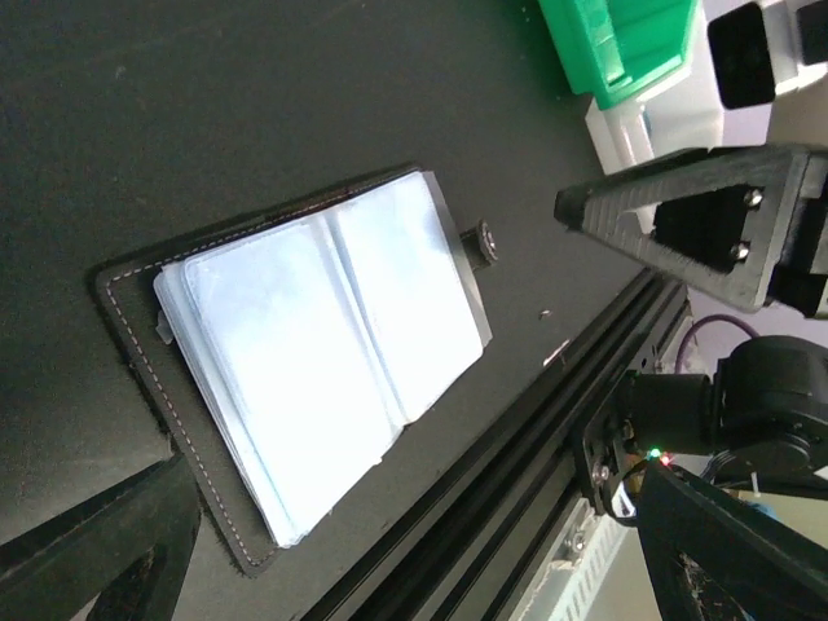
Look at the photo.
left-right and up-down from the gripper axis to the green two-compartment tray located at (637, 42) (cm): 17.6 to the right, 9.5 up
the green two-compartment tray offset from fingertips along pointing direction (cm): 40.1
